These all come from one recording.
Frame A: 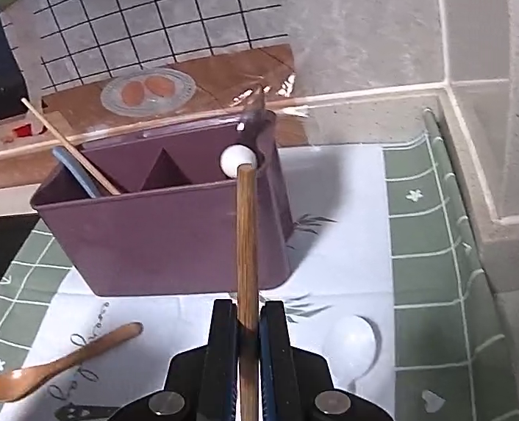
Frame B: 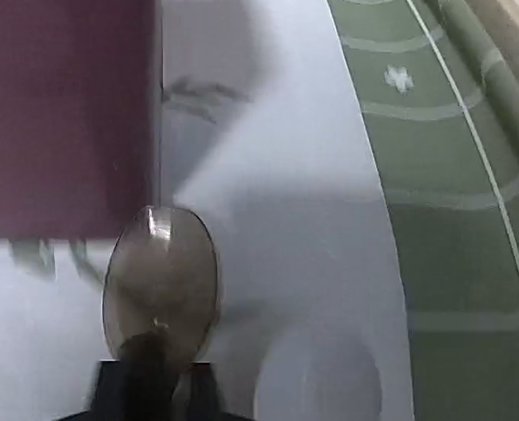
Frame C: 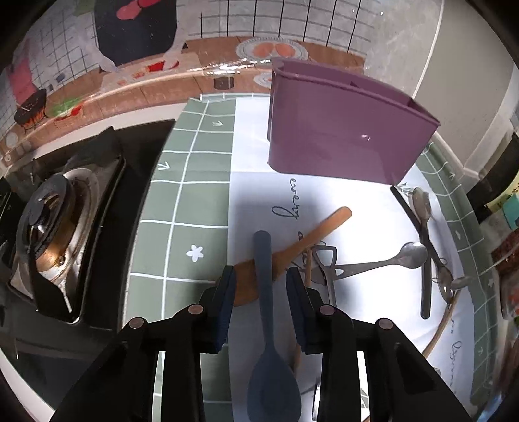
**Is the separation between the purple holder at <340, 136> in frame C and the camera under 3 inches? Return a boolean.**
False

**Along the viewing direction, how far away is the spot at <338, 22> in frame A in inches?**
Approx. 15.4 inches

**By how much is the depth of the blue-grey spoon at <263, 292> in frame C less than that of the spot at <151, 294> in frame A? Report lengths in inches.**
9.0 inches

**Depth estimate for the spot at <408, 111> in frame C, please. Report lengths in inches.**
Approx. 5.3 inches

